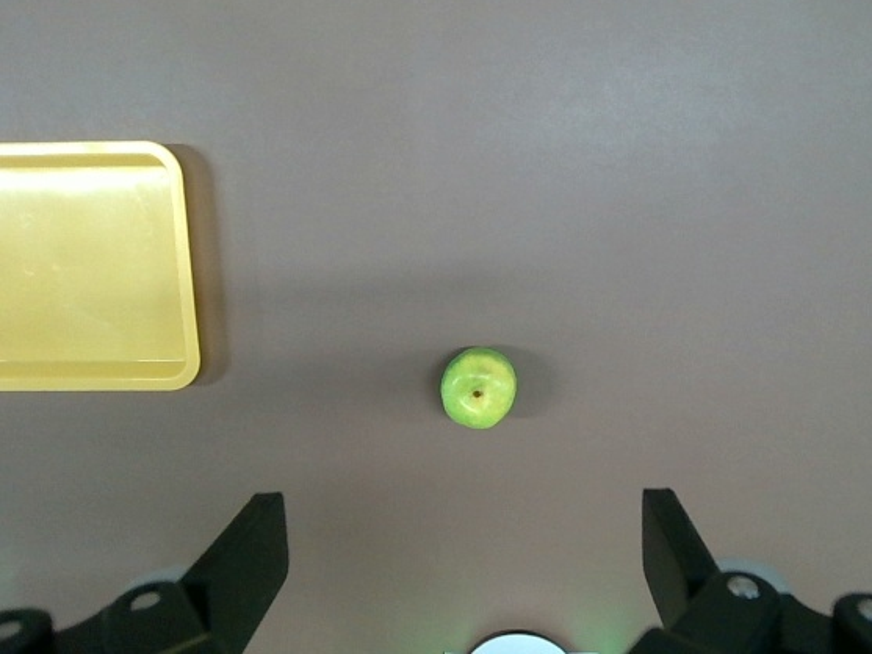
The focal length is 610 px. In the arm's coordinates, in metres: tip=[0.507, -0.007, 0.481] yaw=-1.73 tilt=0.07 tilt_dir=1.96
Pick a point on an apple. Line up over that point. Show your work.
Apple: pixel (478, 380)
Going straight down, the gripper lands at: (518, 266)
Error right in the picture ≈ -0.039 m
Error up in the picture ≈ -0.105 m
Picture right, in the arm's axes = (cos(yaw), sin(yaw)) = (cos(-1.73), sin(-1.73)) = (-0.159, -0.987)
Picture up, in the arm's axes = (-sin(yaw), cos(yaw)) = (0.987, -0.159)
Move = error right * picture right + error up * picture up = -0.039 * (-0.159, -0.987) + (-0.105) * (0.987, -0.159) = (-0.097, 0.055) m
New position = tip + move = (0.507, -0.007) + (-0.097, 0.055) = (0.410, 0.048) m
Length of the move = sqrt((-0.097)^2 + 0.055^2) = 0.112 m
Lined up before moving (within 0.02 m)? 0.112 >= 0.02, so no
